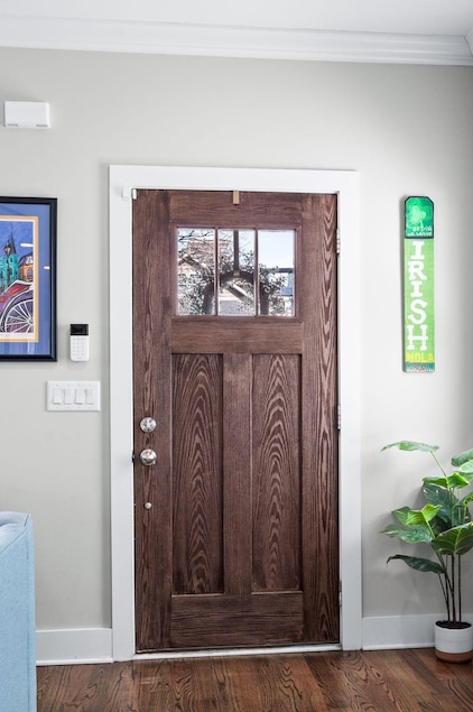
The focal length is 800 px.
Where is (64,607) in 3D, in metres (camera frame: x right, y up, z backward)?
(-0.74, -1.08, -3.46)

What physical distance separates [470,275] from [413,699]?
6.08ft

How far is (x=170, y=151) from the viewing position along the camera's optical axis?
3.56m

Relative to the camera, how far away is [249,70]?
3.60 meters

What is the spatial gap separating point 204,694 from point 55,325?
163 cm

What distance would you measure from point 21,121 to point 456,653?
2899mm

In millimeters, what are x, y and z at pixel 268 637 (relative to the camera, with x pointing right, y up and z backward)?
(143, -1255, -3518)

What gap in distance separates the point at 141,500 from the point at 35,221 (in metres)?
1.28

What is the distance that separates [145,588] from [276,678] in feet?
2.30

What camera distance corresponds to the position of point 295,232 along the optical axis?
11.8 ft

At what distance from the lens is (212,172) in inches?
139

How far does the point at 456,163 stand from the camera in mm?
3656

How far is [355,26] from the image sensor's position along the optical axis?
3.50 m

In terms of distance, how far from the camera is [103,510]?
3483mm

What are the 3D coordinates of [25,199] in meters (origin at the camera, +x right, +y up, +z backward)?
(-0.89, 0.66, -3.48)

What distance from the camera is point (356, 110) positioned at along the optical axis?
3.64m

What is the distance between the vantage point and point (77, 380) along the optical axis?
348 centimetres

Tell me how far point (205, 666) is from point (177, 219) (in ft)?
6.31
